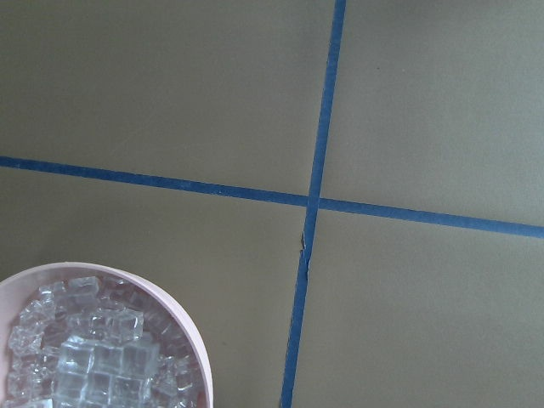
Distance of the spot at column 16, row 240 from the lens? Answer in a sentence.
In this image, the depth of the spot at column 16, row 240 is roughly 381 mm.
Is the spot at column 308, row 291 nearer than 810 mm to the camera or not? Write 1 for yes and 0 for no.
1
Along the viewing direction, how far away is the spot at column 389, row 87? Answer in a sentence.
The picture puts the spot at column 389, row 87 at a depth of 366 mm.
Estimate depth: the spot at column 307, row 156. Answer in a sentence.
In camera coordinates, the spot at column 307, row 156 has a depth of 367 mm.
Tell me the distance from the viewpoint to the spot at column 37, row 184. Answer in a sentence.
From the viewpoint of this photo, the spot at column 37, row 184 is 383 mm away.
Would you say the spot at column 199, row 45 lies more than 800 mm from where the camera is? Write 1 for yes and 0 for no.
0
How far is the spot at column 353, row 130 from where the picture was taken? Answer in a sentence.
Measured from the camera, the spot at column 353, row 130 is 366 mm away.
